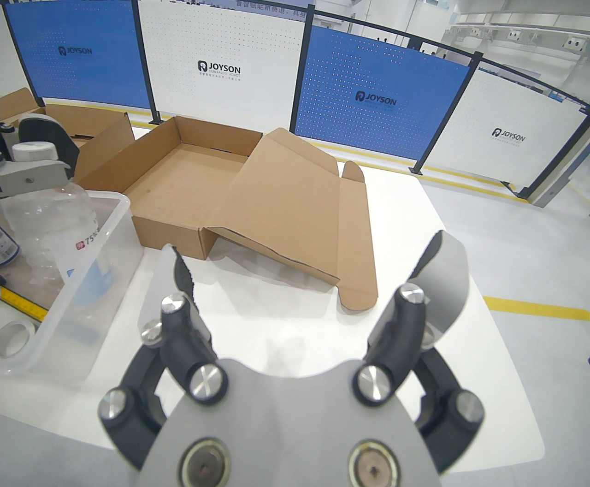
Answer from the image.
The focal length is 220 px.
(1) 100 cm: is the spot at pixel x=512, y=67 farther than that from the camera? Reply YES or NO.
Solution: YES
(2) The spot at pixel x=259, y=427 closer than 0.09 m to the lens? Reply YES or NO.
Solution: YES
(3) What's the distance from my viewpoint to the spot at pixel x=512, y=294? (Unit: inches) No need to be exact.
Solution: The camera is 56 in from the spot at pixel x=512, y=294.
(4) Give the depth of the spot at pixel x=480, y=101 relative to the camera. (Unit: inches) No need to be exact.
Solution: Around 76 in.
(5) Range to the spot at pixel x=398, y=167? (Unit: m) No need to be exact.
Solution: Roughly 2.43 m.
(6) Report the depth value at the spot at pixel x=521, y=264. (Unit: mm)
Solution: Looks like 1638 mm.
